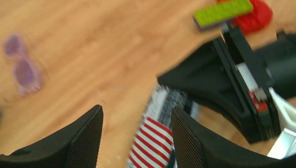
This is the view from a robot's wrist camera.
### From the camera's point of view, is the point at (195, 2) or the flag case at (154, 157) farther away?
The point at (195, 2)

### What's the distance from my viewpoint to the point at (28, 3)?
0.509 meters

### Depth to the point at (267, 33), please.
0.409 meters

